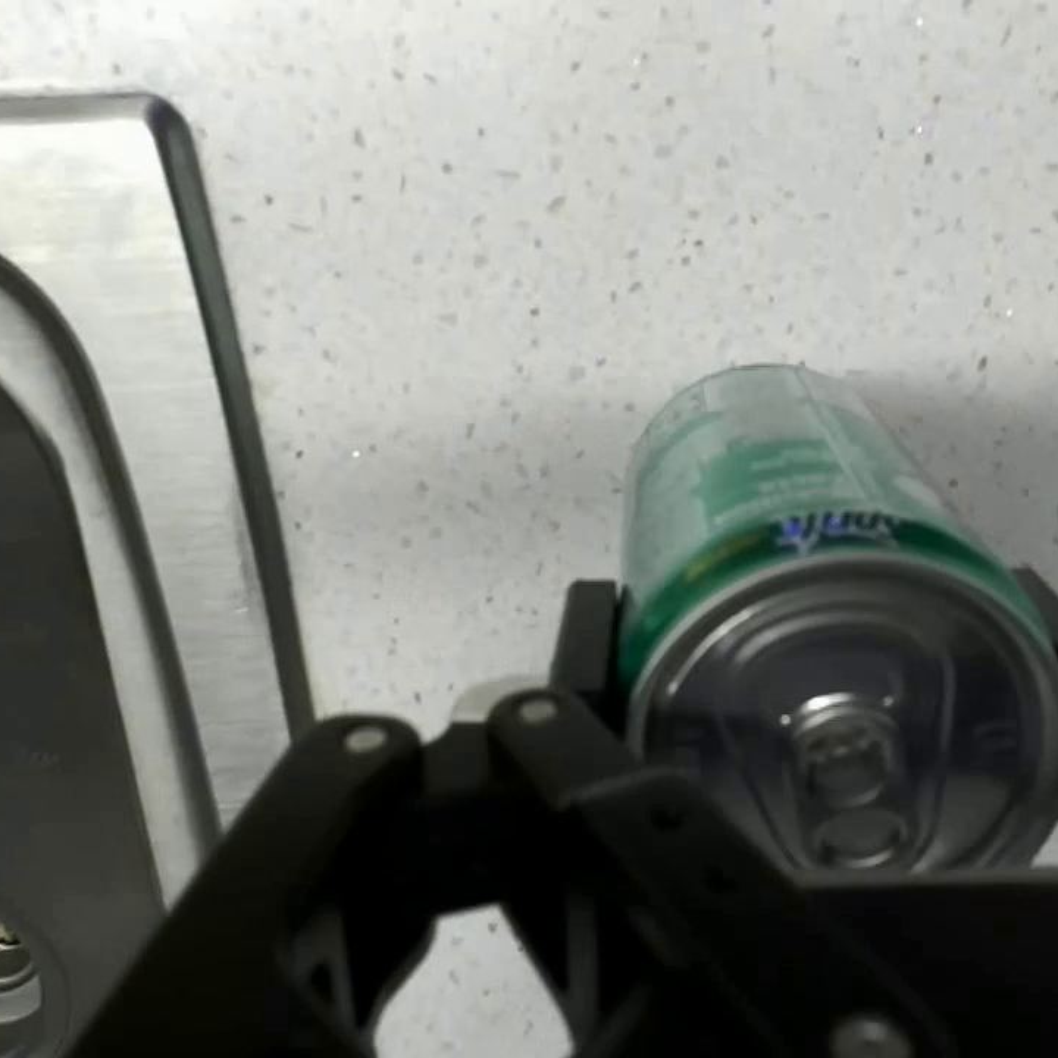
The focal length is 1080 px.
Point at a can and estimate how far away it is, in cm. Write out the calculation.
Position in the image: (838, 659)
Edge pixels: (622, 617), (1039, 617)
Size in pixels = 1039 − 622 = 417 px
Real size ≈ 5.1 cm
Depth = focal length × real size ÷ size in pixels = 1080 × 5.1 ÷ 417 = 13.2 cm
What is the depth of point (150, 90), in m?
0.234
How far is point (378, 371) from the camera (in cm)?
25.3
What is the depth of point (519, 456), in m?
0.259
